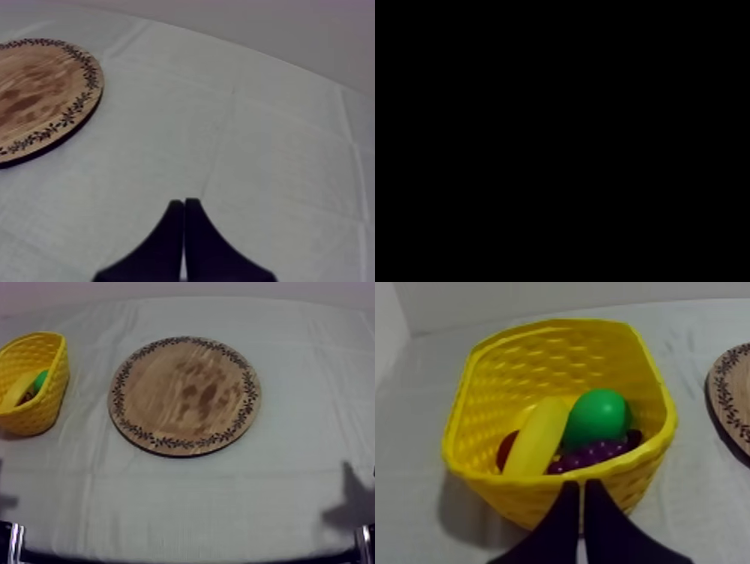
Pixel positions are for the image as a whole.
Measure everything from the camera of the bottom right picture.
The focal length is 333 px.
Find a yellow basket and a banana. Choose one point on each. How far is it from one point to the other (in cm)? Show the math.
Yellow basket: pixel (633, 479), depth ≈ 23.5 cm
Banana: pixel (537, 439), depth ≈ 30.7 cm
Gap in the image plane ≈ 8.0 cm
Depth gap = 30.7 − 23.5 = 7.2 cm
Straight-line distance = √(gap in the image plane² + depth gap²) = √(8.0² + 7.2²) = 10.8 cm
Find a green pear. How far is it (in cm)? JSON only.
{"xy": [596, 416], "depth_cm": 32.2}
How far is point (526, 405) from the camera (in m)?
0.42
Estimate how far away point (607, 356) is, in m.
0.39
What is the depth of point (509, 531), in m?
0.30
